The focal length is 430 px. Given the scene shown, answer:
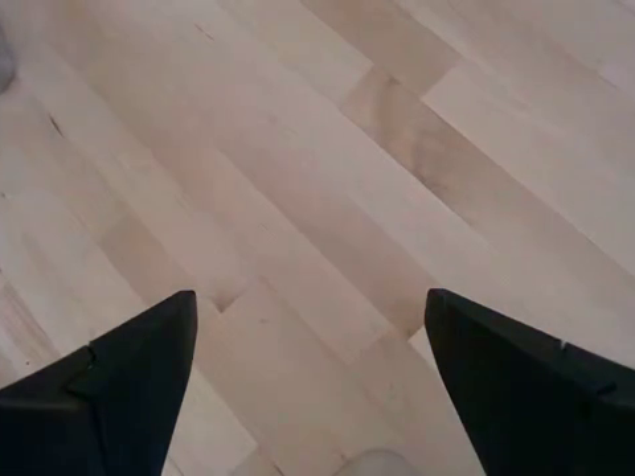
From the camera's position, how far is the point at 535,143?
0.330 m

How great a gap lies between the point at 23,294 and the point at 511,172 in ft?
1.442

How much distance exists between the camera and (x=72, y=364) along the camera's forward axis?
0.211 feet

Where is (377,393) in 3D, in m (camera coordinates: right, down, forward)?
(0.044, 0.117, 0.328)

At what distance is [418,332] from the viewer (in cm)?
32.8

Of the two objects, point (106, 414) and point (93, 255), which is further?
point (93, 255)

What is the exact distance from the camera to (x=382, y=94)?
352mm

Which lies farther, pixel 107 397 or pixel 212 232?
pixel 212 232

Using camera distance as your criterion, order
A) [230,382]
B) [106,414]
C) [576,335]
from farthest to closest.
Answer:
1. [230,382]
2. [576,335]
3. [106,414]

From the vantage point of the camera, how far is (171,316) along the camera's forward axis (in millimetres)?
85

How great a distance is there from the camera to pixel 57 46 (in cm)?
40.8

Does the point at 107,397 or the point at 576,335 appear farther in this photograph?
the point at 576,335

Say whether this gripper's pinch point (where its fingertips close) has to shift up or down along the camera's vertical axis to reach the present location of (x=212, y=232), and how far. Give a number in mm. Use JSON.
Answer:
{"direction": "up", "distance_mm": 23}

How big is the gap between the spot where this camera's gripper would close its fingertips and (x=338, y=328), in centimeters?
23.4

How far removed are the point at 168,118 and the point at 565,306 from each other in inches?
13.83

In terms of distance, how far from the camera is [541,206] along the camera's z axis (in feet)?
1.065

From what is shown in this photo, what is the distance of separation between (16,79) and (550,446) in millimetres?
525

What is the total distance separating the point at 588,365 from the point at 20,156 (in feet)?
1.590

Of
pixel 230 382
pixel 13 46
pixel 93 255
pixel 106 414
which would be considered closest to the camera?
pixel 106 414

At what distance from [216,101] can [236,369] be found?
0.232m

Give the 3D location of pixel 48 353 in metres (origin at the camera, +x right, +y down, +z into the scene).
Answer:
(-0.249, 0.107, 0.373)

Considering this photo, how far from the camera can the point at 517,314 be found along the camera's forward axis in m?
0.319

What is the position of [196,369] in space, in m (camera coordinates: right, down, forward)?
(-0.102, 0.110, 0.351)

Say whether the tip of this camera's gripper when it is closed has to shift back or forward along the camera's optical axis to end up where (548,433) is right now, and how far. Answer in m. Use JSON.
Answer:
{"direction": "back", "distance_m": 0.040}

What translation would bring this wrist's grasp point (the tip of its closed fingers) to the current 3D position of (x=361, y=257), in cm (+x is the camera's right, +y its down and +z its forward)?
(3.4, -0.3, 23.0)

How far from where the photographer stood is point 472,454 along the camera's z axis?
0.314 m

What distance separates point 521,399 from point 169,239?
1.100ft
